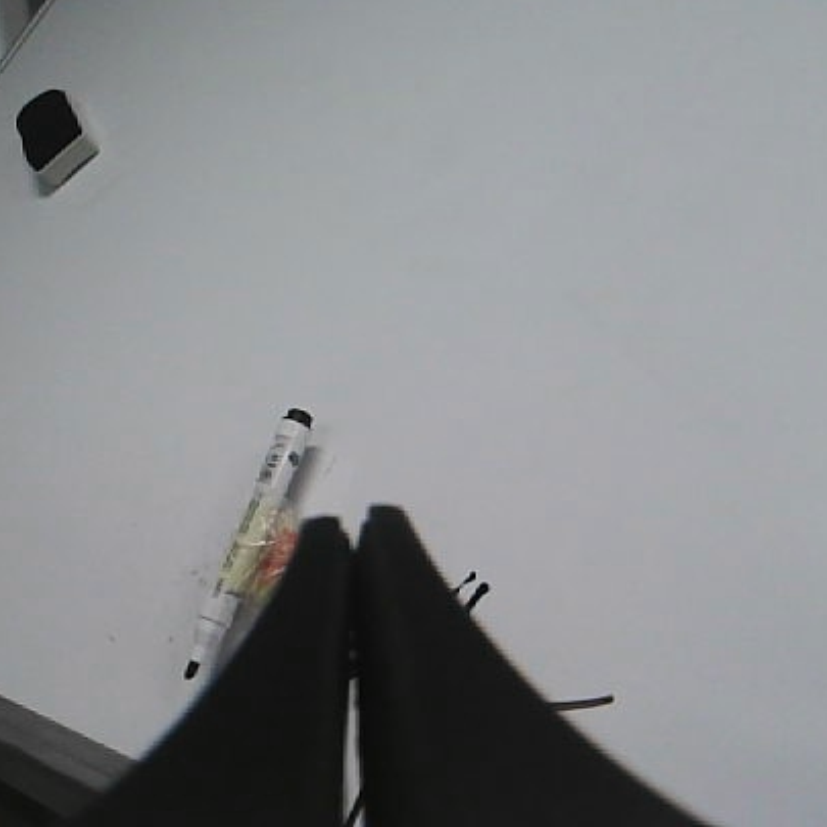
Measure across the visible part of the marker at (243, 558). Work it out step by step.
True size ≈ 12.6 cm
Opposite edges: (197, 672), (305, 411)
Size in pixels = √((305 - 197)² + (672 - 411)²) = 282 px
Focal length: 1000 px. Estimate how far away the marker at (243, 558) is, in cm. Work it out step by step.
Depth = focal length · true size / size in pixels = 1000 · 12.6 / 282 = 44.7 cm
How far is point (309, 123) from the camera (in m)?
0.668
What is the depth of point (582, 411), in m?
0.424
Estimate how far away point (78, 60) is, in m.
0.955
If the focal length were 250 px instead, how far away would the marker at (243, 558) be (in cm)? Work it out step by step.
Depth = focal length · true size / size in pixels = 250 · 12.6 / 282 = 11.2 cm
